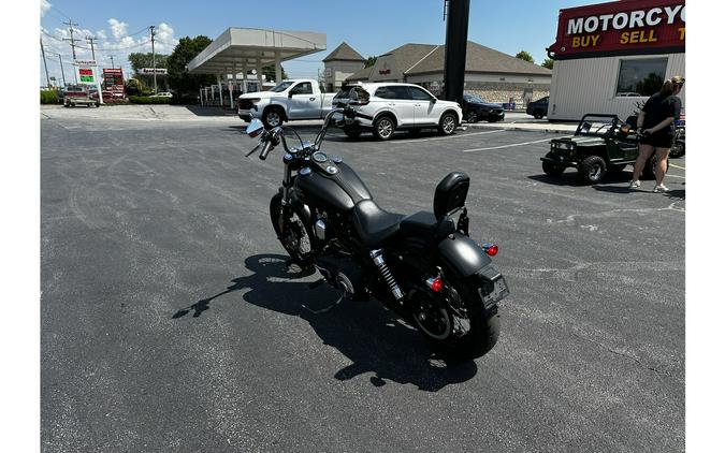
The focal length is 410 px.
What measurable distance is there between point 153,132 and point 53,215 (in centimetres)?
1221

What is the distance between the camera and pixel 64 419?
227cm

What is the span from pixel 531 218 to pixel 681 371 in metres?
3.35

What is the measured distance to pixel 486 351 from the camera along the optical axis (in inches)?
100

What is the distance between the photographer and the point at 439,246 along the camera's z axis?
251 cm

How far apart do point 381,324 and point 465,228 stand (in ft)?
3.45

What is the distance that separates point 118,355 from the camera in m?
2.82

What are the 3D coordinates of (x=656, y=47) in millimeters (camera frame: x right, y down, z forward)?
(12641, -7681, 17484)

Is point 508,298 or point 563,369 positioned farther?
point 508,298

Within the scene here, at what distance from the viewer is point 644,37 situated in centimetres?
1770

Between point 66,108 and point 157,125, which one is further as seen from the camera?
point 66,108

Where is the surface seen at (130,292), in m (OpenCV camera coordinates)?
(-2.12, 0.60, 3.72)

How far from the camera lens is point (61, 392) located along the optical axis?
8.09 ft

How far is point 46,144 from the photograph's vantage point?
1273 centimetres

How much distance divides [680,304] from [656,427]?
1.69 metres

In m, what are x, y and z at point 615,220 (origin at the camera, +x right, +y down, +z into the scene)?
(3.51, -0.08, 5.64)

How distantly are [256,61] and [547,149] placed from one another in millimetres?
28277

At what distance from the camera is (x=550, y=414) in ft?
7.50

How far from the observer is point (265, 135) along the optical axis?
3670 millimetres

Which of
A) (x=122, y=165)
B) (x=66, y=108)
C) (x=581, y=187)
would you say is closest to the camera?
(x=581, y=187)

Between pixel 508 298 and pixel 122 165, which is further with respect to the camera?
pixel 122 165

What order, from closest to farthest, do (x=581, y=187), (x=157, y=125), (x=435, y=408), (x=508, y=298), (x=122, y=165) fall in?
(x=435, y=408)
(x=508, y=298)
(x=581, y=187)
(x=122, y=165)
(x=157, y=125)

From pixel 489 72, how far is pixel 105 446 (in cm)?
4349
